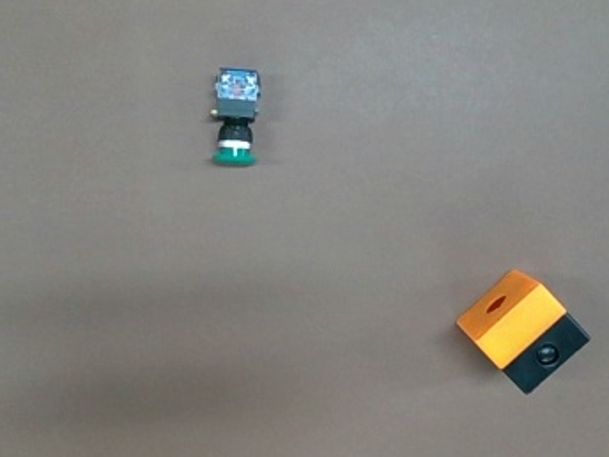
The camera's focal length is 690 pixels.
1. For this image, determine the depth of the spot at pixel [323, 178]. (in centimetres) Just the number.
61.5
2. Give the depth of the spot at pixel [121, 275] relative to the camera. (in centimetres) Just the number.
62.3
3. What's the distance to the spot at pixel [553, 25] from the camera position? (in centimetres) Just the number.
60.1
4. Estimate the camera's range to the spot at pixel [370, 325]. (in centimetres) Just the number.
62.9
